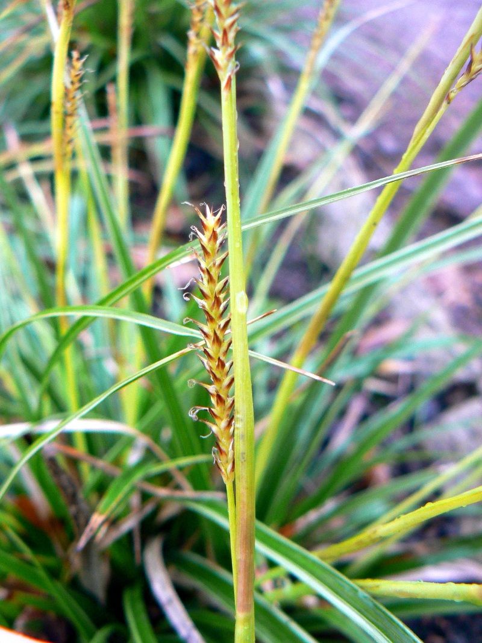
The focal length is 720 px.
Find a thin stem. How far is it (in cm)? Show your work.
Pixel: (232, 529)
Opposite edges: (230, 481), (235, 600)
Apparent size = √((235 - 230)² + (600 - 481)²) = 119 px
Real size ≈ 1.3 cm
Distance from the camera = focal length × real size / apparent size = 720 × 1.3 / 119 = 7.9 cm
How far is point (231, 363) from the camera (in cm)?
7.6
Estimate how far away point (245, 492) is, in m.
0.078
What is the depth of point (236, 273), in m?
0.074
